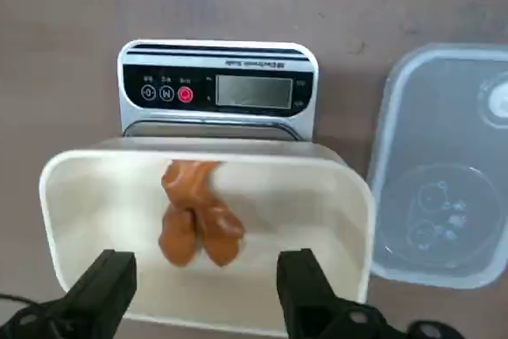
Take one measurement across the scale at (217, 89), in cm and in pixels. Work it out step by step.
Real span: about 14.6 cm
Edges: (119, 87), (316, 92)
Apparent span = sqrt((316 - 119)^2 + (92 - 87)^2) = 197 px
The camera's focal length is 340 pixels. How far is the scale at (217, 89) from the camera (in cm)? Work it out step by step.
Distance = focal length * real span / apparent span = 340 * 14.6 / 197 = 25.2 cm
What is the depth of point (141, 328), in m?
0.35
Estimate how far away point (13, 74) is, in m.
0.28
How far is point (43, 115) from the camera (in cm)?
29.3
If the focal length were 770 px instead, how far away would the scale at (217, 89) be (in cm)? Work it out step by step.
Distance = focal length * real span / apparent span = 770 * 14.6 / 197 = 57.1 cm
